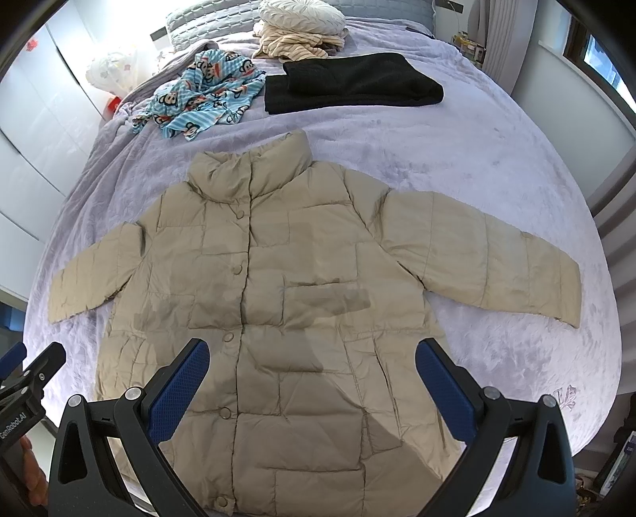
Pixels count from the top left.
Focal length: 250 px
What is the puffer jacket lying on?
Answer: A bed
Please report how much more distance separates the camera from the crumpled blue cartoon-print cloth at (202, 95) than from the lilac bed cover at (477, 167). Measure in centimeters. Just the number.
Answer: 15.3
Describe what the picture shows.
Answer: A beige puffer jacket is spread out on a bed with a pale purple cover, with other folded and crumpled fabric items near the headboard and gripper jaws in the foreground.
the spot at pixel (316, 177) or the spot at pixel (406, 366) nearer to camera
Answer: spot at pixel (406, 366)
quick check: the folded black garment at (350, 85) or the beige quilted jacket at (286, 286) closer to cam?
Answer: beige quilted jacket
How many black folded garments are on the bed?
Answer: There is one black folded garment on the bed.
depth from camera for the spot at pixel (470, 175)
Measure in centimeters. Just the number.
Answer: 39.4
